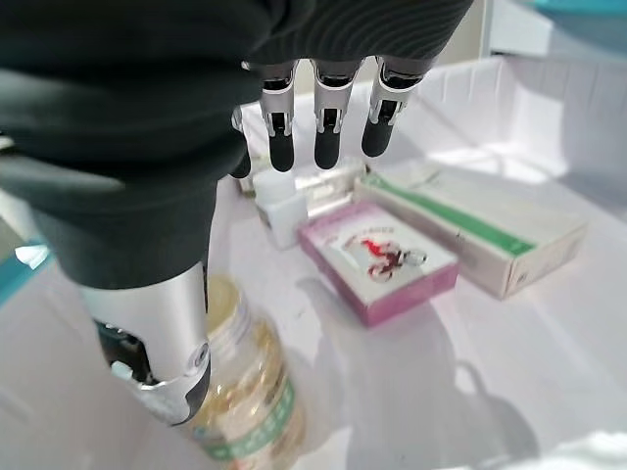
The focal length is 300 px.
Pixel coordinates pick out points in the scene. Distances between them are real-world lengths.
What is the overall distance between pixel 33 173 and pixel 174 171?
20 mm

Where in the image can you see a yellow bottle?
(245, 387)

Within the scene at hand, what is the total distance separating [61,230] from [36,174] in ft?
0.033

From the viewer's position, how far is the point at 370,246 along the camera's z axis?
0.227 m

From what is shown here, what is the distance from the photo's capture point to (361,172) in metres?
0.332

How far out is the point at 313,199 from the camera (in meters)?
0.328

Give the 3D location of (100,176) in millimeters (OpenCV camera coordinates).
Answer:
(-32, -9, 47)

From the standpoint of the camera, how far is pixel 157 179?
1.92 inches

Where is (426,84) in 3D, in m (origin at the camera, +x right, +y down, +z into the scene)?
(0.145, -0.187, 0.369)

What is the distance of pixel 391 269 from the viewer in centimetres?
20.3

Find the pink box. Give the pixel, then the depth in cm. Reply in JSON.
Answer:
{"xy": [381, 258], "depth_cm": 21.5}

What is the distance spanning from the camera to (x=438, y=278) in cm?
20.0

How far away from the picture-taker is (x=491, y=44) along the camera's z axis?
386mm

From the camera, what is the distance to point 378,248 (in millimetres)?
223
